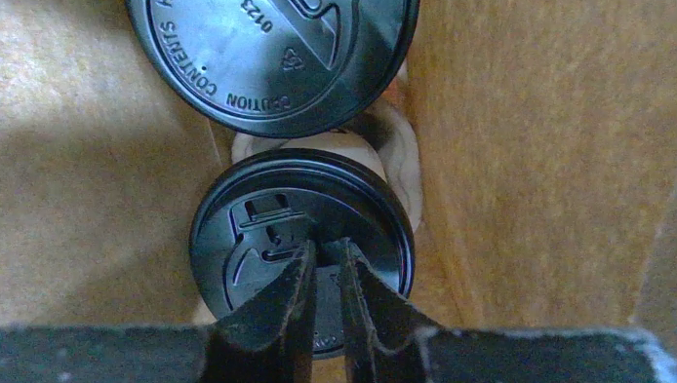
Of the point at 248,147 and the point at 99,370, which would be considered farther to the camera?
the point at 248,147

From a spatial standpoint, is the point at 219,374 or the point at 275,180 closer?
the point at 219,374

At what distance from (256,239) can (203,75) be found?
0.061 metres

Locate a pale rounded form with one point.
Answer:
[394, 148]

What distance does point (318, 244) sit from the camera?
0.155m

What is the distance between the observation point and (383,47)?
0.131 metres

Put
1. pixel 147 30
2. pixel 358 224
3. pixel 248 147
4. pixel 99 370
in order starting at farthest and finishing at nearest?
pixel 248 147 > pixel 358 224 > pixel 147 30 > pixel 99 370

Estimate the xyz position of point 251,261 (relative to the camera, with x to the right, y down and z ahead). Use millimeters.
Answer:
(-34, 27, 162)

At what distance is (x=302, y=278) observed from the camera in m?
0.107

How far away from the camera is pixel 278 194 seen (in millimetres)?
149

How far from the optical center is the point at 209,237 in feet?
0.521

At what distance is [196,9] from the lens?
12.5cm

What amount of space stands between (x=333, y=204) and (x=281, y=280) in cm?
4.6

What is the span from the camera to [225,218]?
0.506 feet

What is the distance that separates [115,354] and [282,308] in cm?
5.6

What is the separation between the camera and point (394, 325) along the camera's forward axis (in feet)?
0.253

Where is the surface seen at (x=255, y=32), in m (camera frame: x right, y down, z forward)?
(-0.026, -0.049, 0.130)

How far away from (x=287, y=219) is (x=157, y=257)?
0.160ft
